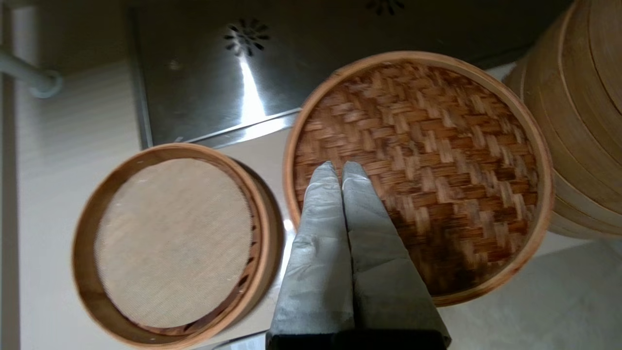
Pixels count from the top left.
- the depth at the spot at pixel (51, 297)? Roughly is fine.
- 46 centimetres from the camera.
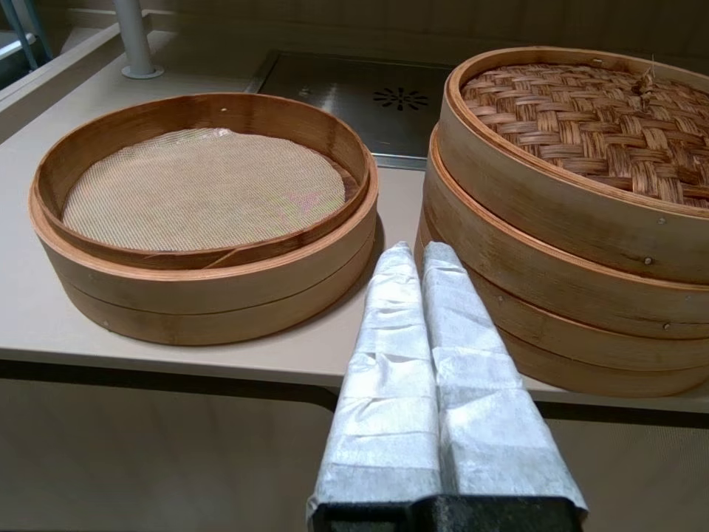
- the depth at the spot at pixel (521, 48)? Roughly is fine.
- 38 centimetres from the camera.
